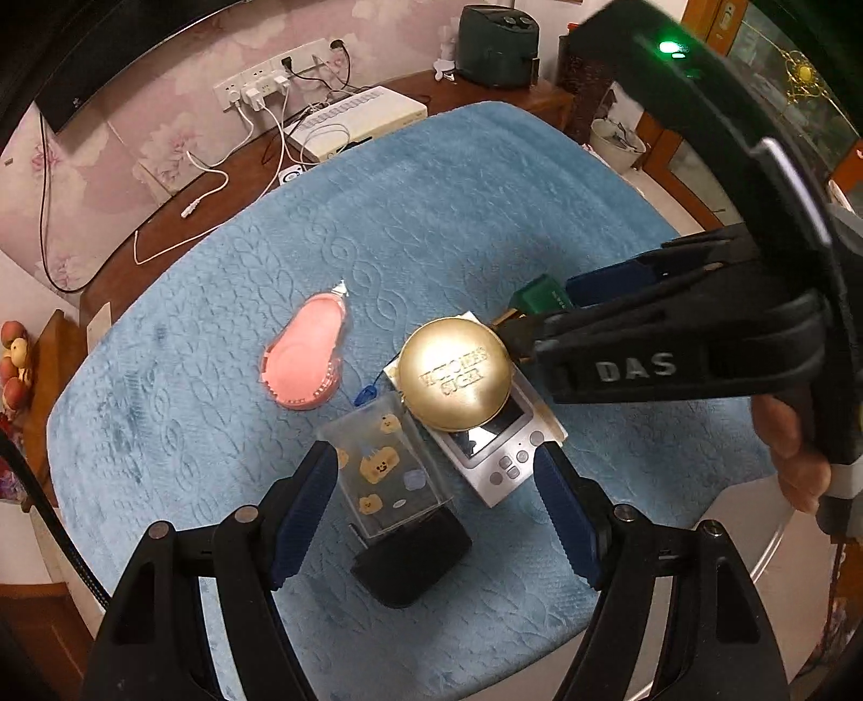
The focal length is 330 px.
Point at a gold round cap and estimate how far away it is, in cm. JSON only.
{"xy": [453, 363], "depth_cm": 14.9}
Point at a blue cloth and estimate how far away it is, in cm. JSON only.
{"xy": [447, 212], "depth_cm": 22.4}
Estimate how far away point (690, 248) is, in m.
0.11
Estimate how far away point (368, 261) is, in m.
0.21
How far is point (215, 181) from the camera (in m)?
0.65
